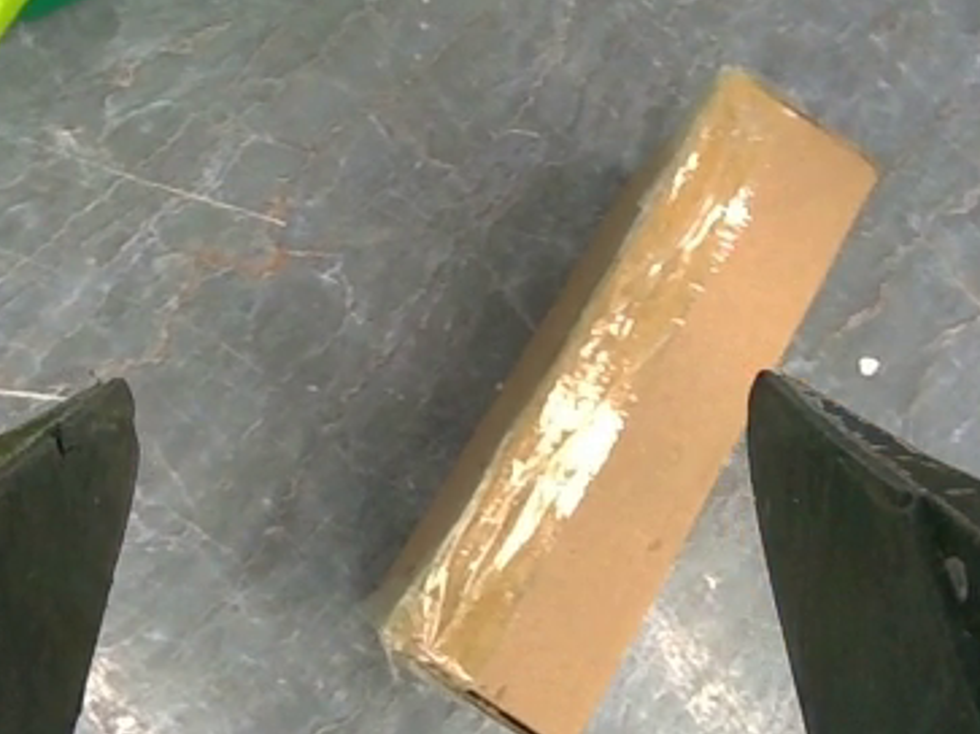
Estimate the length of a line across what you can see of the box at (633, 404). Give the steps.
Actual size ≈ 17.7 cm
Endpoints: (460, 695), (805, 117)
Size in the image = √((805 − 460)² + (695 − 117)²) = 673 px
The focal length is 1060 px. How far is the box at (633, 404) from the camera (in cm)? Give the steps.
Depth = focal length × actual size / size in the image = 1060 × 17.7 / 673 = 27.9 cm
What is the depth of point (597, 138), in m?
0.387
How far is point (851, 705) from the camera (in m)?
0.111
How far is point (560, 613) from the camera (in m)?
0.254
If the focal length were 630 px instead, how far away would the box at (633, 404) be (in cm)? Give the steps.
Depth = focal length × actual size / size in the image = 630 × 17.7 / 673 = 16.6 cm
